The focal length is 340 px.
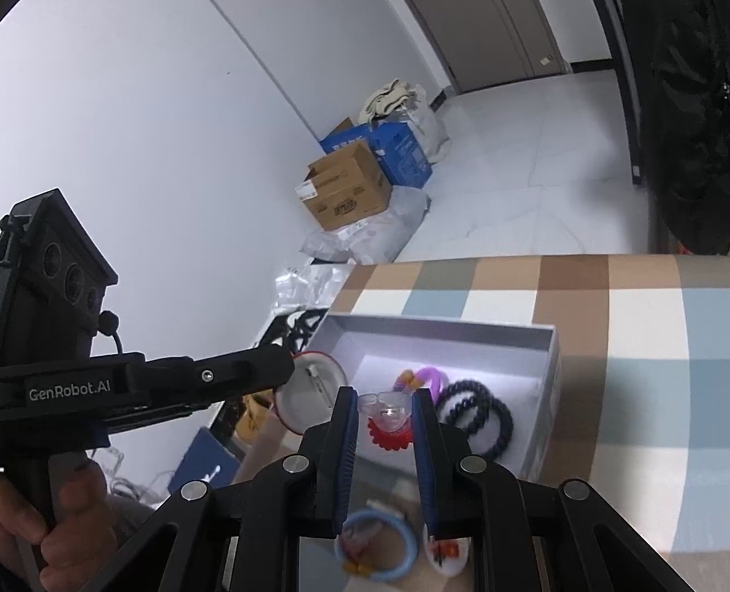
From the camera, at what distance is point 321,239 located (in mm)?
1214

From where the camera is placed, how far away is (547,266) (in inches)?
10.47

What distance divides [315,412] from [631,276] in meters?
0.250

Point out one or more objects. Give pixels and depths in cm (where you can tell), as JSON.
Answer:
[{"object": "white badge", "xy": [445, 553], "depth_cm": 14.6}, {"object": "grey open box", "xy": [542, 346]}, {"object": "checked table", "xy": [652, 368], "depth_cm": 15.8}, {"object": "blue ring", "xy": [377, 544]}]

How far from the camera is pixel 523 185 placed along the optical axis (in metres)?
1.042

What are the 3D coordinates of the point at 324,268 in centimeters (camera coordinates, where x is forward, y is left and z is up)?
(114.4, 13.8, 9.2)

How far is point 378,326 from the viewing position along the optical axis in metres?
0.256

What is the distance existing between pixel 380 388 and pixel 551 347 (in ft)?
0.512

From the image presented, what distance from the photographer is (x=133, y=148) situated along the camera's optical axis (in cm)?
75.3

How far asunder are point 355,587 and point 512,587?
196 mm

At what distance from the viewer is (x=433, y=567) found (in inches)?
6.08

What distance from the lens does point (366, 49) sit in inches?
59.06

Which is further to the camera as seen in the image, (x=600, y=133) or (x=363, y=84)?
(x=363, y=84)

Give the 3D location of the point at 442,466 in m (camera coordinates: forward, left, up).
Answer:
(0.076, -0.019, -0.043)

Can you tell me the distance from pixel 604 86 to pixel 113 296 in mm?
2342

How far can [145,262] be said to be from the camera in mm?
819

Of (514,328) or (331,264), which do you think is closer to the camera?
(514,328)

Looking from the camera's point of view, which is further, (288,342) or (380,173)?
(380,173)
